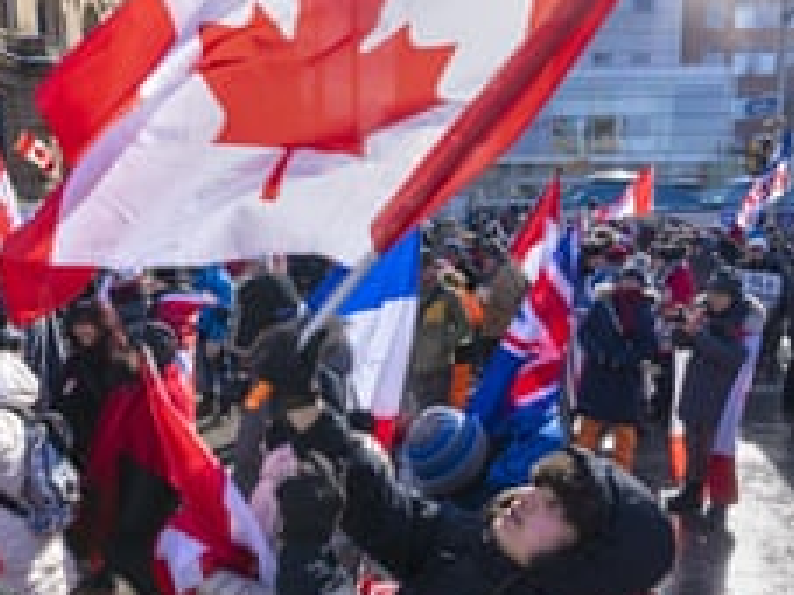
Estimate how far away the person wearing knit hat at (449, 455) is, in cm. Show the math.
Endpoints: (446, 405), (446, 501)
Physical size ≈ 29.2 cm
Size in the image = 501 − 405 = 96 px
Focal length ≈ 850 px
Depth = focal length × physical size ÷ size in the image = 850 × 29.2 ÷ 96 = 258.5 cm
